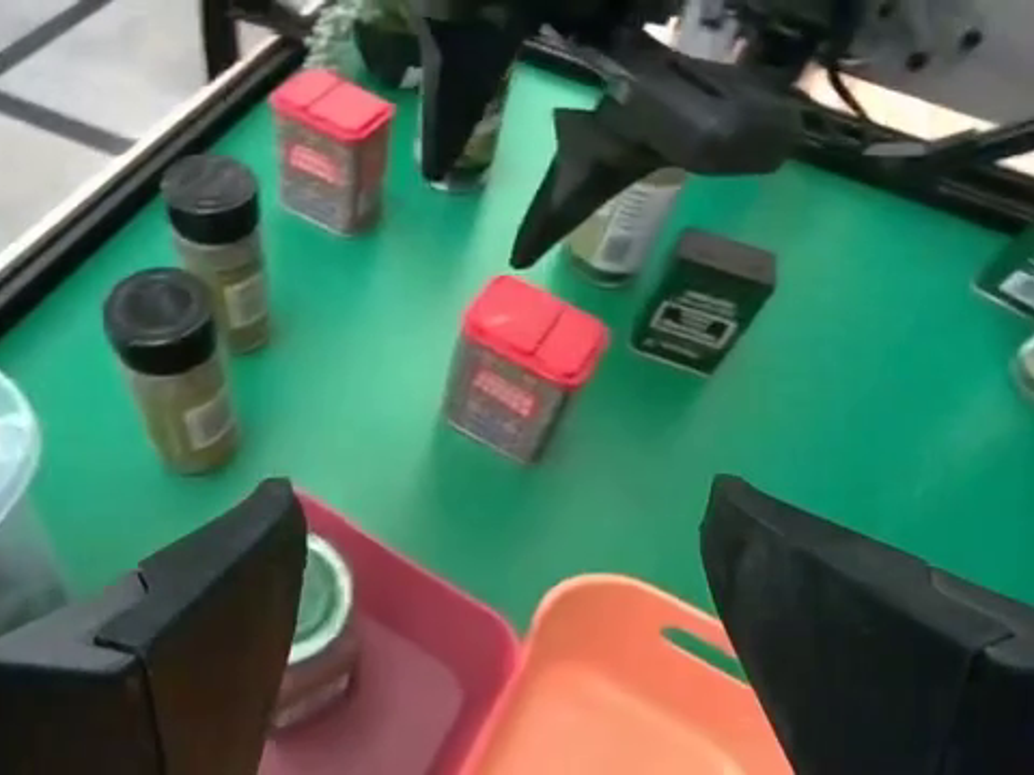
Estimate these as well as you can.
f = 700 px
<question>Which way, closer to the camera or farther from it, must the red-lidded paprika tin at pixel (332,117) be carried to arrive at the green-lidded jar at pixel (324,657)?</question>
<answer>closer</answer>
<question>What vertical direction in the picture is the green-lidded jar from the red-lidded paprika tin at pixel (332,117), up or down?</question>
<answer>down</answer>
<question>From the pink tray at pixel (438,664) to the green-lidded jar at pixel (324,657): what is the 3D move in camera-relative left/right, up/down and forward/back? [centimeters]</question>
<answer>left 3.6; up 3.9; back 9.5</answer>
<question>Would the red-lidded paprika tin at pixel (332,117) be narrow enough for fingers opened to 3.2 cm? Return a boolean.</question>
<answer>false</answer>
